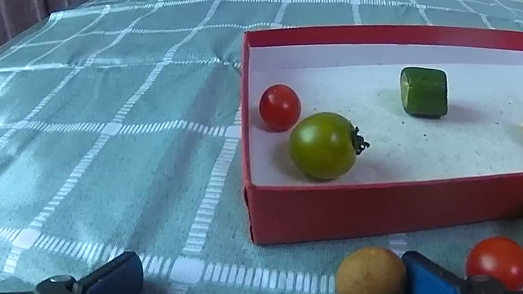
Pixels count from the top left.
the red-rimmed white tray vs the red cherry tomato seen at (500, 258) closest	red cherry tomato
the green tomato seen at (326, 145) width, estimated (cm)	3.5
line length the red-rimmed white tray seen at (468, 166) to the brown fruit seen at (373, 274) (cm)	11.7
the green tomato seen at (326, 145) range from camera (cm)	18.6
